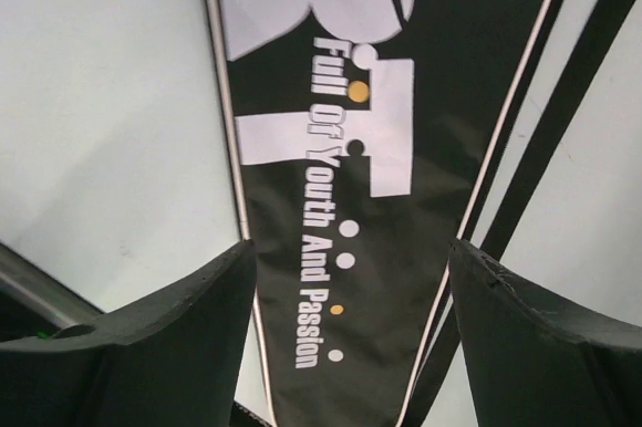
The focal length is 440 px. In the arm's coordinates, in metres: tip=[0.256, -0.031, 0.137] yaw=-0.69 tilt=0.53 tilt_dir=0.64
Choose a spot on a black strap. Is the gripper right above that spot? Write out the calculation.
Black strap: pixel (432, 376)
Spot straight below the gripper: (323, 155)
Error right in the image ≈ 0.083 m
Error up in the image ≈ -0.192 m
Image right, in the arm's axes = (cos(yaw), sin(yaw)) = (cos(-0.69), sin(-0.69)) = (0.771, -0.637)
Image up, in the arm's axes = (-sin(yaw), cos(yaw)) = (0.637, 0.771)
Move = error right × image right + error up × image up = 0.083 × (0.771, -0.637) + (-0.192) × (0.637, 0.771) = (-0.058, -0.201) m
Goal = tip + move = (0.256, -0.031) + (-0.058, -0.201) = (0.198, -0.232) m
Length of the move = √((-0.058)² + (-0.201)²) = 0.209 m
Lined up (within 0.02 m)? 0.209 ≥ 0.02, so no
